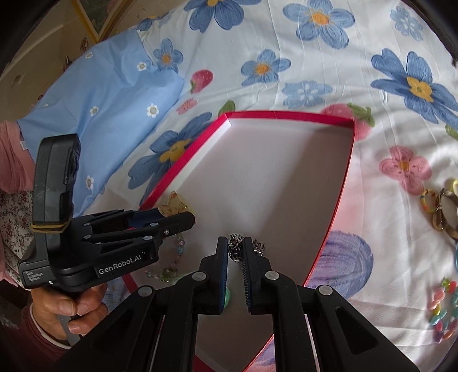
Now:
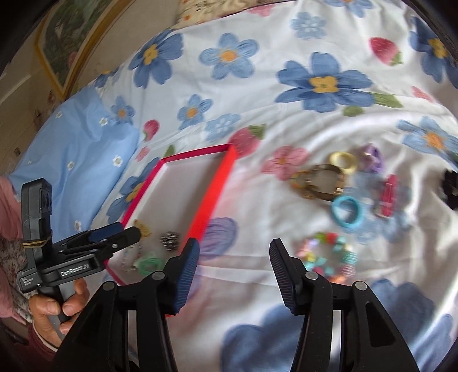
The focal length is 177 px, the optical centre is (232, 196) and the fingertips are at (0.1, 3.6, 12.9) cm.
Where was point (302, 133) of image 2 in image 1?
[419, 139]
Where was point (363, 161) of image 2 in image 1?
out of view
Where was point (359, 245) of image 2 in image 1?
out of view
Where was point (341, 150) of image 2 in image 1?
[457, 178]
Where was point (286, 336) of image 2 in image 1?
out of view
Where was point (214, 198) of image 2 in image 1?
[340, 197]
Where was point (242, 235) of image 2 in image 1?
[378, 270]
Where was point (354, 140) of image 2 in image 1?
out of view
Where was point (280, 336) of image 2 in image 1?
out of view
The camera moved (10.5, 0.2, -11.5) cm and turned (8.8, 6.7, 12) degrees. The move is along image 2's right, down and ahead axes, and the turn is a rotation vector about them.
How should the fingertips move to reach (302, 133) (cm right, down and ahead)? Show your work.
In image 1: (419, 139)
Lens distortion: too large to triangulate
Depth by eye ≈ 29.4 cm
Right of the camera ≈ 13.1 cm
Down from the camera ≈ -11.6 cm
Offset = (right, down, depth) - fingertips = (13.1, -11.6, 29.4) - (0.1, 3.6, 12.9) = (13.0, -15.2, 16.5) cm
Between the fingers? no
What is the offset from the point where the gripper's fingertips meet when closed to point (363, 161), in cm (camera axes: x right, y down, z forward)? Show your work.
In image 1: out of view, so can't triangulate
Depth by eye ≈ 19.4 cm
Right of the camera ≈ 18.3 cm
Down from the camera ≈ -4.8 cm
Offset = (right, down, depth) - fingertips = (18.3, -4.8, 19.4) - (0.1, 3.6, 12.9) = (18.2, -8.4, 6.5) cm
Between the fingers? no
